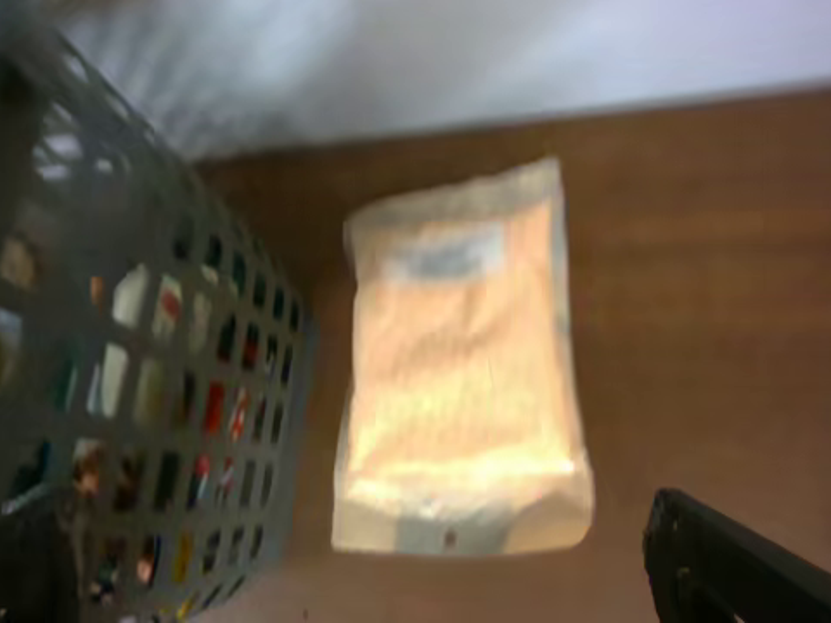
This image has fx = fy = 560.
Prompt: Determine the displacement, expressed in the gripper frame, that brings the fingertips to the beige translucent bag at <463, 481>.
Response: Right by 52 mm, then down by 153 mm, then forward by 182 mm.

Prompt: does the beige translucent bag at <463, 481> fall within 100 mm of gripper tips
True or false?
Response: False.

